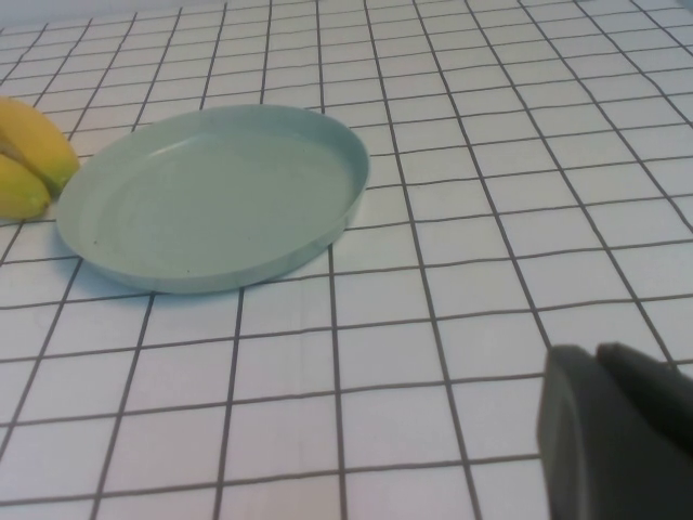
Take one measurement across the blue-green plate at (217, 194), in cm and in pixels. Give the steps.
True size ≈ 19.4 cm
Edges: (58, 226), (369, 174)
Size in pixels = sqrt((369 - 58)^2 + (226 - 174)^2) = 315 px
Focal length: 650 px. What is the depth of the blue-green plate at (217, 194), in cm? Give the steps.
Depth = focal length * true size / size in pixels = 650 * 19.4 / 315 = 40.0 cm
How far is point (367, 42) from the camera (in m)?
0.652
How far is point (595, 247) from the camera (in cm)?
37.2
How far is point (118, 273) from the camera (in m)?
0.366
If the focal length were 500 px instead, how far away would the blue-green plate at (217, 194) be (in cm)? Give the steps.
Depth = focal length * true size / size in pixels = 500 * 19.4 / 315 = 30.8 cm
